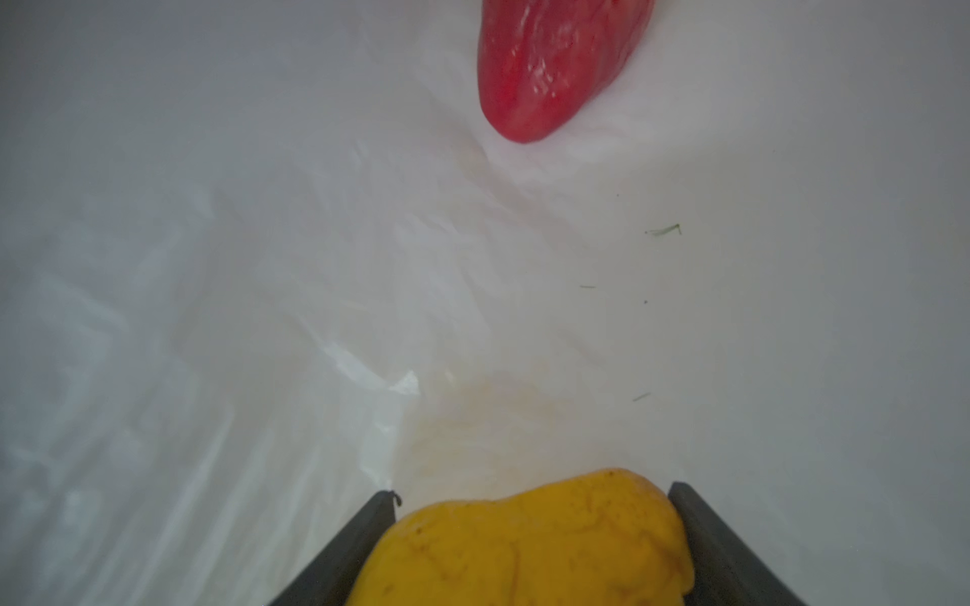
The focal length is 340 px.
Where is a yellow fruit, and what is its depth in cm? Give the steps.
Location: (584, 541)
Opposite edges: (382, 537), (685, 537)
Size in the image = 685 − 382 = 303 px
Real size ≈ 6.3 cm
Depth = focal length × real size ÷ size in the image = 340 × 6.3 ÷ 303 = 7.1 cm
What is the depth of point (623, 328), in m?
0.13
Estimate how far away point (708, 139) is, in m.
0.13
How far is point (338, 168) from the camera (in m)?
0.16
